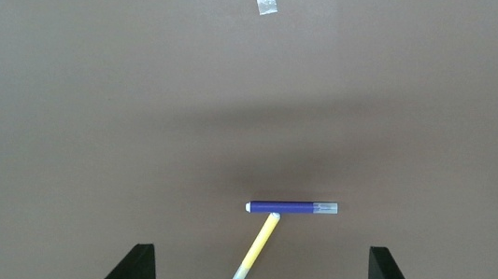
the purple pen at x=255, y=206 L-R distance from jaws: Left by 3.4 cm.
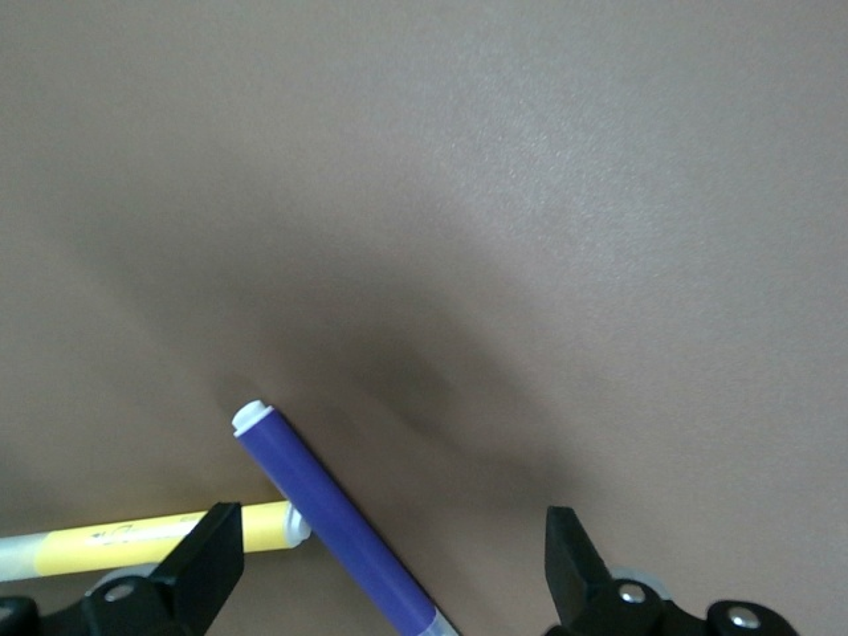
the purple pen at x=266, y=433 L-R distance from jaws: Left by 4.3 cm.
